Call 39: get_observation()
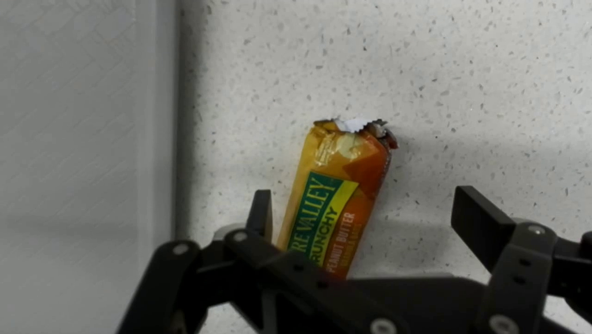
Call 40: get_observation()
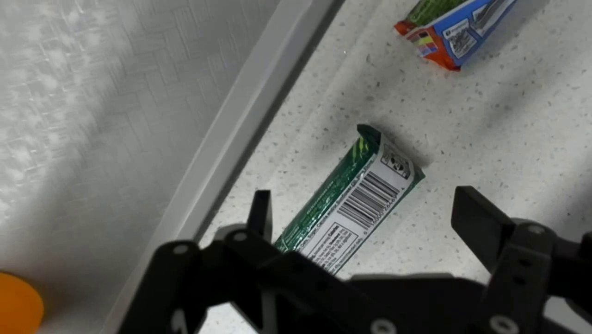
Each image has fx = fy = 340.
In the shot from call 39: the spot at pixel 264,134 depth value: 0.175 metres
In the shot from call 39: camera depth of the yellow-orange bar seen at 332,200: 0.165 metres
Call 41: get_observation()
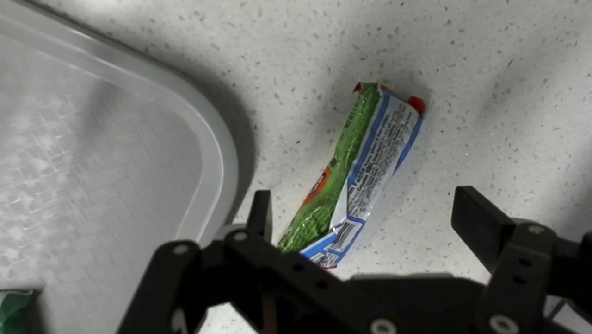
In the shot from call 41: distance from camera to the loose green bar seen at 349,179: 0.184 metres
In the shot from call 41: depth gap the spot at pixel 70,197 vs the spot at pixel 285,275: 0.102 metres
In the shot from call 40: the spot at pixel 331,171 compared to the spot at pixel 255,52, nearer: The spot at pixel 255,52
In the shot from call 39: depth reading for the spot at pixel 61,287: 0.184 metres
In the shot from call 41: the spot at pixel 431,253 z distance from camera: 0.246 metres
